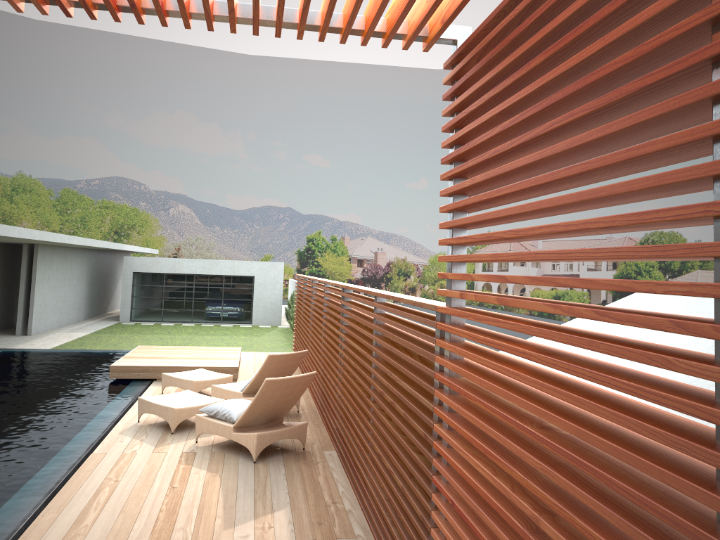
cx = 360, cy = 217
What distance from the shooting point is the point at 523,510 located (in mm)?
2112

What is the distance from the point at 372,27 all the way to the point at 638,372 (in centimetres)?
198

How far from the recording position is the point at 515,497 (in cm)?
218

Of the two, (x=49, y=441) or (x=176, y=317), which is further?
(x=176, y=317)

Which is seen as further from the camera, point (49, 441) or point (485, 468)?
point (49, 441)

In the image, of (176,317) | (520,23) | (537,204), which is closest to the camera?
(537,204)

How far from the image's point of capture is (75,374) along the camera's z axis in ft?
33.9

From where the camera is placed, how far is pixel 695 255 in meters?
1.35

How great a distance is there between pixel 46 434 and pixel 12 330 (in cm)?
1703

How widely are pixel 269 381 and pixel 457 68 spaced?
3.99 meters

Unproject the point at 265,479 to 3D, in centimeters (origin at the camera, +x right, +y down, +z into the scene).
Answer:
(-85, 235, 556)

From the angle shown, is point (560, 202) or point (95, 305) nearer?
point (560, 202)

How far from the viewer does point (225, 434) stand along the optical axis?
6.32 meters

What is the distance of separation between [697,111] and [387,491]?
3.43 meters

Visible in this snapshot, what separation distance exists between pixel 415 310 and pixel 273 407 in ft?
9.56

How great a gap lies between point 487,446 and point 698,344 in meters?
10.1

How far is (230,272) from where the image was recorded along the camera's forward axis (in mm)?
27171

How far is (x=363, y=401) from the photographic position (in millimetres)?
5252

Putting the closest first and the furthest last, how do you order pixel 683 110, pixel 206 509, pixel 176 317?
1. pixel 683 110
2. pixel 206 509
3. pixel 176 317

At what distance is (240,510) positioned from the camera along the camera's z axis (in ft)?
15.9

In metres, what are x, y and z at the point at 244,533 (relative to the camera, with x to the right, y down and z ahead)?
(-0.83, 2.26, 4.44)

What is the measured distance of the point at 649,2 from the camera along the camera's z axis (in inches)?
65.3

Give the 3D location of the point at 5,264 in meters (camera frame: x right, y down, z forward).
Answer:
(-12.26, 1.60, 21.51)
